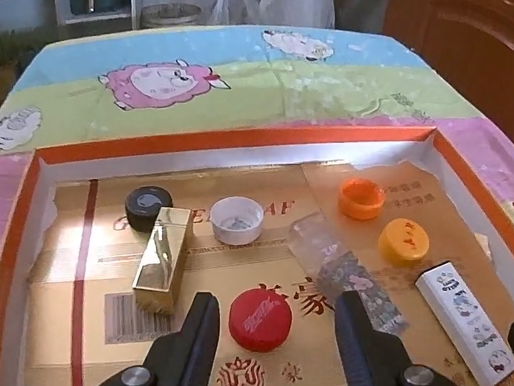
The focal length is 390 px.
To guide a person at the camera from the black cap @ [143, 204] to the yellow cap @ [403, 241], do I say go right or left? Right.
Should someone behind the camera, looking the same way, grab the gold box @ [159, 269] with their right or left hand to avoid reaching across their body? Left.
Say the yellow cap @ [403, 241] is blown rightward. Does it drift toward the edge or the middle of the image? The edge.
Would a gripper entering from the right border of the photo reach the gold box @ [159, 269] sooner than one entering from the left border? No.
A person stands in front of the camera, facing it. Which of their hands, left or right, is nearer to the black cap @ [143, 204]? Right.
